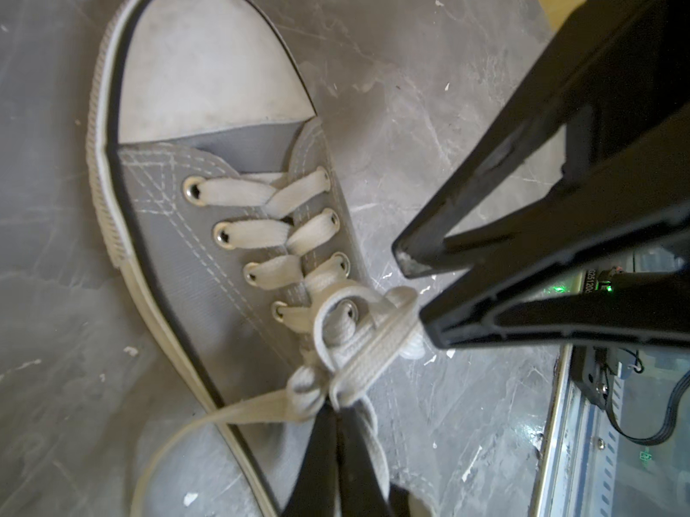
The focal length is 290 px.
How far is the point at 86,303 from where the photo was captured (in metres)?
0.100

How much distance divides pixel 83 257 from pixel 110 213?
0.092 ft

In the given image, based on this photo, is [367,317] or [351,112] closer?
[367,317]

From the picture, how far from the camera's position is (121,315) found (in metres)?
0.106

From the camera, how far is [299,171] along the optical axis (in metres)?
0.102

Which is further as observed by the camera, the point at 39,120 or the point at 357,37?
the point at 357,37

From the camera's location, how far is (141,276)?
3.58 inches

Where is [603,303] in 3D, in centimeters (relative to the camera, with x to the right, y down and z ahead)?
(6.3, 1.0, 7.4)

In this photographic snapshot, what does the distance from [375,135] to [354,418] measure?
0.155 m

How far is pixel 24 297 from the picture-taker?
92 mm

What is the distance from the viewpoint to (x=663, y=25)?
6.5cm

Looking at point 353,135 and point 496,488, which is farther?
point 496,488

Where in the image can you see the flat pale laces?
(367,353)

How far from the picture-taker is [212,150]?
0.295 feet

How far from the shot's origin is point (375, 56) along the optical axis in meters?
0.190

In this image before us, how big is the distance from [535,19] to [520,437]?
1.332ft

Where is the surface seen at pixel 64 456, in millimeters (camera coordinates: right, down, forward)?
(-95, 63, 95)
